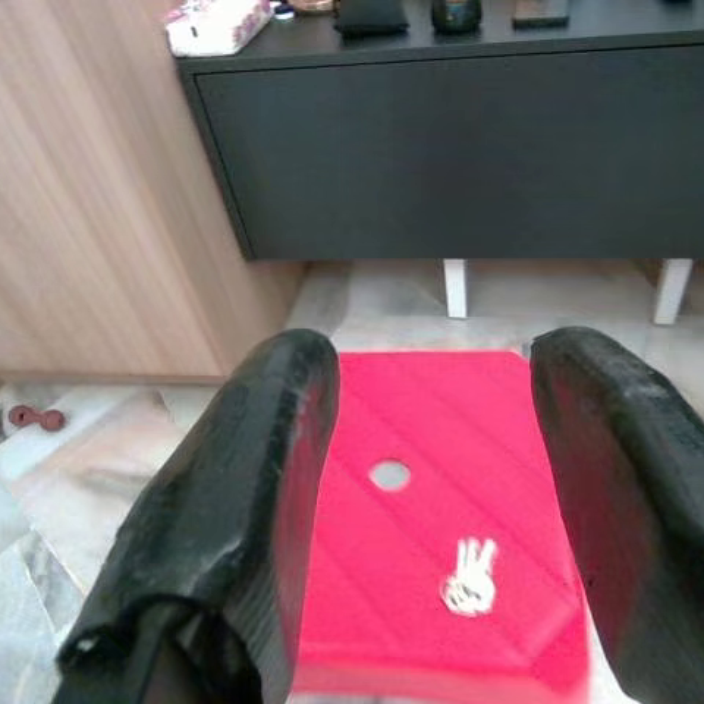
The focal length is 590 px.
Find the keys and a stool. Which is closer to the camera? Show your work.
Keys: pixel (470, 577), depth ≈ 37.1 cm
Stool: pixel (412, 404), depth ≈ 48.9 cm
Comparison: 37.1 < 48.9
Closer: keys
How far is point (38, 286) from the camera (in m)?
0.940
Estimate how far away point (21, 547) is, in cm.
93.8
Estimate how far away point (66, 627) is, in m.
0.837
